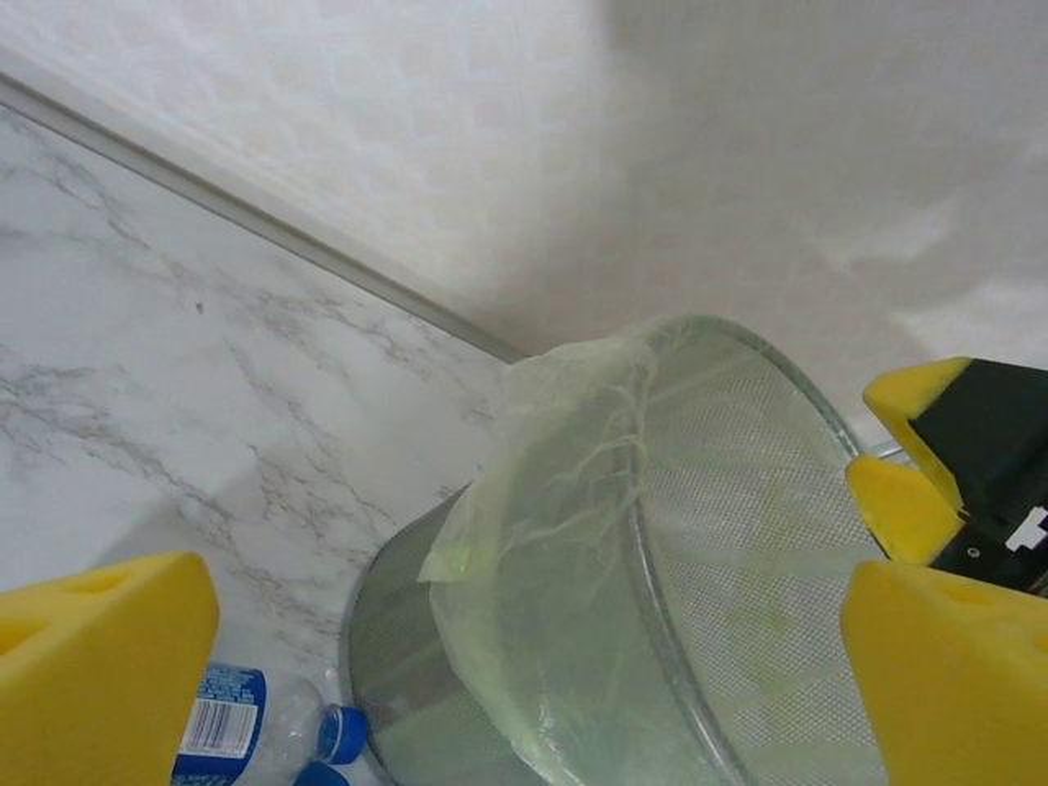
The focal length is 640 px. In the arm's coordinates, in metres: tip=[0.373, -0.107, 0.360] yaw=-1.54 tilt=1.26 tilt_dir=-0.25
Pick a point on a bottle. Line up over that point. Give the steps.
Bottle: at (259, 724)
Spot straight below the gripper: (70, 769)
Error right in the picture ≈ 0.067 m
Error up in the picture ≈ 0.021 m
Picture right, in the arm's axes = (cos(yaw), sin(yaw)) = (cos(-1.54), sin(-1.54)) = (0.031, -1.000)
Picture up, in the arm's axes = (-sin(yaw), cos(yaw)) = (1.000, 0.031)
Move = error right × picture right + error up × picture up = 0.067 × (0.031, -1.000) + 0.021 × (1.000, 0.031) = (0.023, -0.066) m
New position = tip + move = (0.373, -0.107) + (0.023, -0.066) = (0.396, -0.173) m
Length of the move = √(0.023² + (-0.066)²) = 0.070 m
Already lined up (within 0.02 m)? 0.070 ≥ 0.02, so no
